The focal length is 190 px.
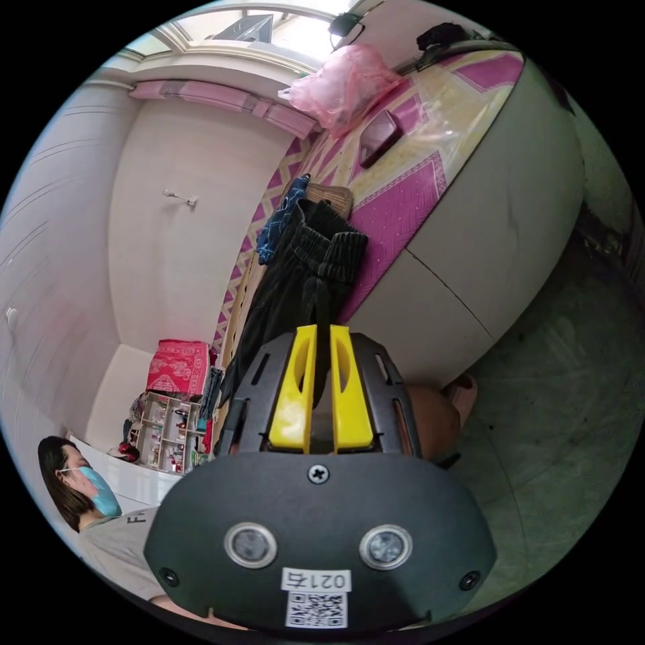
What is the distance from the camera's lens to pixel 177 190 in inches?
62.00

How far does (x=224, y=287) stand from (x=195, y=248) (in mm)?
752

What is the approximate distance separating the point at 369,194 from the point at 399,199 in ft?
0.28

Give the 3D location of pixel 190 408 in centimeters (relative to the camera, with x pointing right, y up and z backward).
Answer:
(-243.0, -144.2, -275.0)

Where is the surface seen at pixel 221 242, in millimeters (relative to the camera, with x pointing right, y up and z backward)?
(-1430, 1175, -2244)

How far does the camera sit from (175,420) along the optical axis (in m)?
2.50

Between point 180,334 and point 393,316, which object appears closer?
point 393,316

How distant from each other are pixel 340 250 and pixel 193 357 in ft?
12.38

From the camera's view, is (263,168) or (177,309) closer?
(263,168)

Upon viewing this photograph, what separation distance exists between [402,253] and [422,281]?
2.53 inches

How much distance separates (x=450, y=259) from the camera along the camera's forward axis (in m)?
0.23

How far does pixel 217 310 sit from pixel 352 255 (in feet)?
10.65

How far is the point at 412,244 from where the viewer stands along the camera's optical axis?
208 mm

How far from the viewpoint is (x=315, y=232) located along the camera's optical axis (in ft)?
1.06

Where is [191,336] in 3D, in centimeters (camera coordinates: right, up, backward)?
(-254.4, -14.6, -309.3)

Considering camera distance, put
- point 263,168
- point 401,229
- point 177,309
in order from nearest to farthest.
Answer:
1. point 401,229
2. point 263,168
3. point 177,309

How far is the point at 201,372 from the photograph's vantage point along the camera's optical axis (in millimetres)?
2944

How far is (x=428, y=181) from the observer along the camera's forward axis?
0.17 m

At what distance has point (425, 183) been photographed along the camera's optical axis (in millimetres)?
175

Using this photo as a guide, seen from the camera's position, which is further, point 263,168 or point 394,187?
point 263,168

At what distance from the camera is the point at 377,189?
0.26 metres

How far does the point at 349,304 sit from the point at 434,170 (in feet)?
0.71

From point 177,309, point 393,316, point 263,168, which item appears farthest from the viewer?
point 177,309
